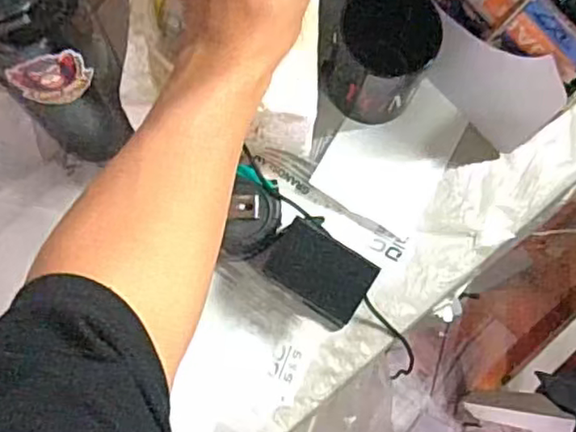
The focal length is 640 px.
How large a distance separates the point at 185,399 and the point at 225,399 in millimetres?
33

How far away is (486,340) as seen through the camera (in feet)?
4.147

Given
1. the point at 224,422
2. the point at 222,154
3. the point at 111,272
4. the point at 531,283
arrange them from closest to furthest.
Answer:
the point at 111,272 → the point at 222,154 → the point at 224,422 → the point at 531,283

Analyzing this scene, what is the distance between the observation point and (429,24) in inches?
19.89

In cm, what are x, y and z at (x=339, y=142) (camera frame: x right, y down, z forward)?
(4.7, -6.3, 57.6)

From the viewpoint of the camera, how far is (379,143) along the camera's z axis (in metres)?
0.583

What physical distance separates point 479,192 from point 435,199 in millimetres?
40

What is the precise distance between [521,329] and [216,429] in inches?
36.75

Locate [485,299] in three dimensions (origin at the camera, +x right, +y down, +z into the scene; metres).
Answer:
(0.410, 0.174, 1.285)

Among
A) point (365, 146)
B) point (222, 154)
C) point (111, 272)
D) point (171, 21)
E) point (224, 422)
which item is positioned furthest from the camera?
point (365, 146)

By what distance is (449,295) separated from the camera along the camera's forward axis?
0.560 m

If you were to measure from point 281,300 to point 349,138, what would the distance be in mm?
157

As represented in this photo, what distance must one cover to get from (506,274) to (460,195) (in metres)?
0.795

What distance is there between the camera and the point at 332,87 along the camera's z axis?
581 mm

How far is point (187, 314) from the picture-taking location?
1.111ft

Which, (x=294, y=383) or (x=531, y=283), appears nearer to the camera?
(x=294, y=383)

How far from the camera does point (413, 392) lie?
4.024ft

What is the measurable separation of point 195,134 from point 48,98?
119 millimetres

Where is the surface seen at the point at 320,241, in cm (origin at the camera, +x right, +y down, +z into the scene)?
(2.9, 2.3, 54.6)

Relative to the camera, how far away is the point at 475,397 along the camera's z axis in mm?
1223

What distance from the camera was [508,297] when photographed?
1290mm

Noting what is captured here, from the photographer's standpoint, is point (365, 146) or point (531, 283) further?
point (531, 283)
